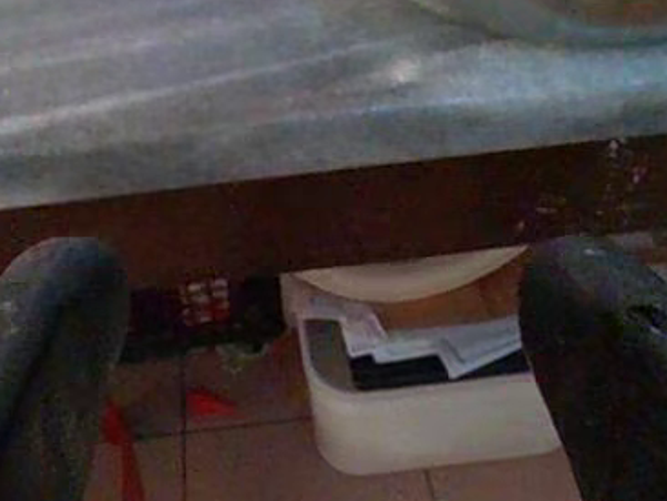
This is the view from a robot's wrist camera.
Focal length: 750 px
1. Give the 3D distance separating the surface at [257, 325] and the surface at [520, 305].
30.9 inches
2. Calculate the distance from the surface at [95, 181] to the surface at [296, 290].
21.5 inches
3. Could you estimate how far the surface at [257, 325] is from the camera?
34.5 inches
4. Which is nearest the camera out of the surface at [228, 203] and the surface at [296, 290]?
the surface at [228, 203]
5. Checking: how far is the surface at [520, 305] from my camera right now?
4.1 inches
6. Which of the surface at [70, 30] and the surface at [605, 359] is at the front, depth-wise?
the surface at [605, 359]
